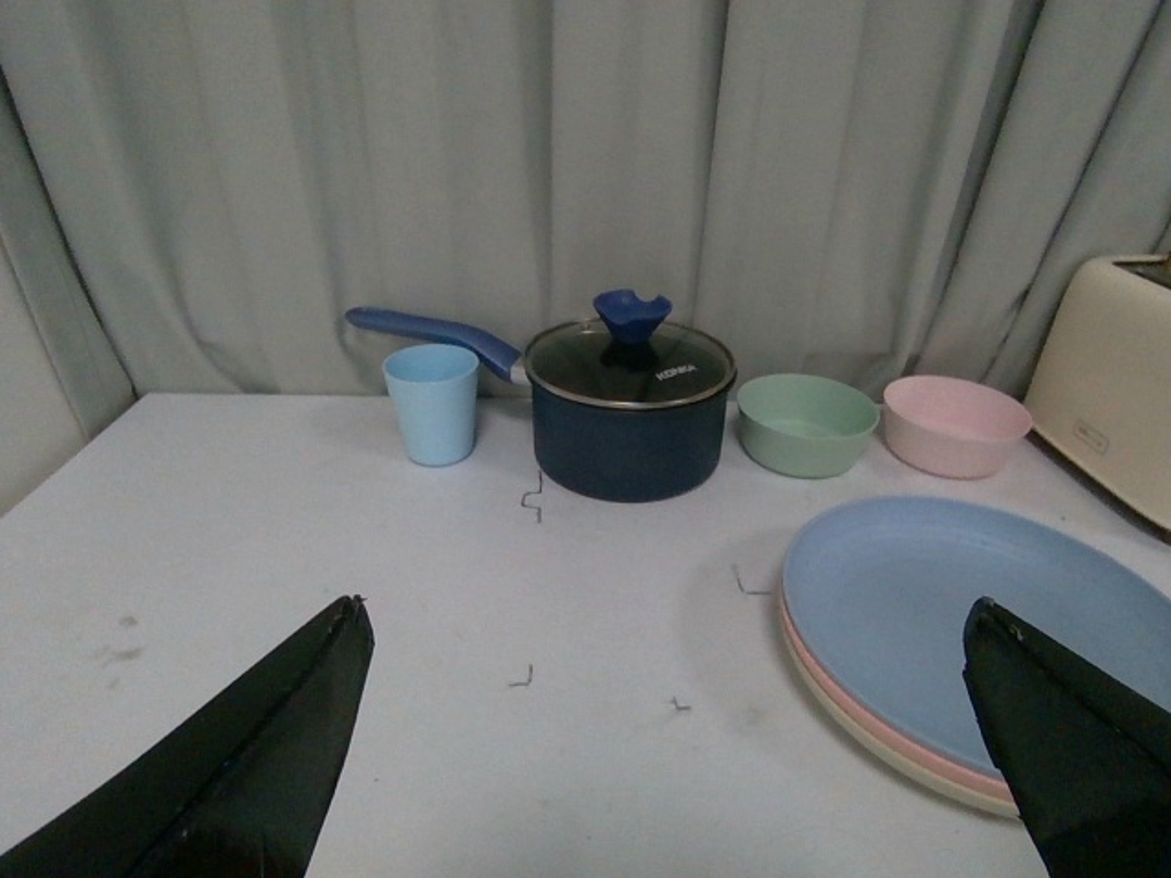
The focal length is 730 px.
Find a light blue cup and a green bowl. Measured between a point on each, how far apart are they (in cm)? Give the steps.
Light blue cup: pixel (429, 375), depth: about 61.8 cm
Green bowl: pixel (818, 412), depth: about 66.7 cm
Offset across the image: about 34.7 cm
Depth offset = 66.7 - 61.8 = 4.9 cm
Distance = sqrt(offset across the image^2 + depth offset^2) = sqrt(34.7^2 + 4.9^2) = 35.0 cm
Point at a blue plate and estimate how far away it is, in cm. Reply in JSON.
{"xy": [884, 575], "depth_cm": 47.9}
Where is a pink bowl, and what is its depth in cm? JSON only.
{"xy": [945, 438], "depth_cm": 58.9}
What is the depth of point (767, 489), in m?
0.60
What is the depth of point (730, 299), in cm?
63.8
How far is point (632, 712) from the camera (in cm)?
39.8
